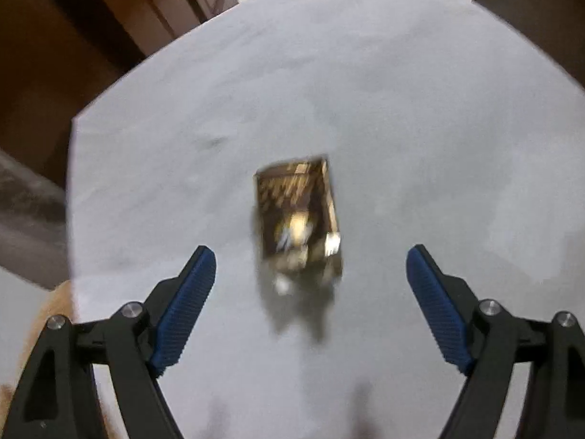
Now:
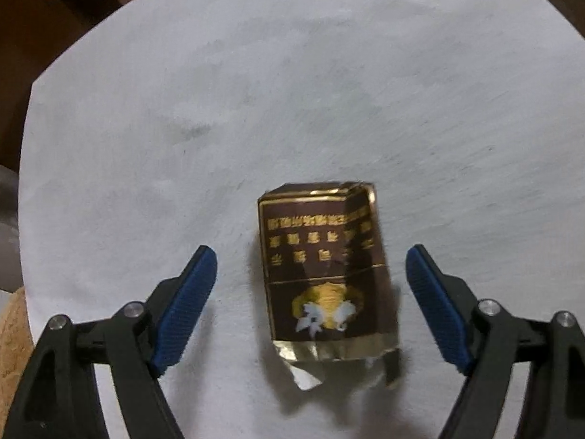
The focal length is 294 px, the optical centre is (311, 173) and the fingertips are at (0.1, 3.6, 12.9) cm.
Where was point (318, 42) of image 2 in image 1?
[304, 73]
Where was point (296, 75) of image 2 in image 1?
[289, 97]
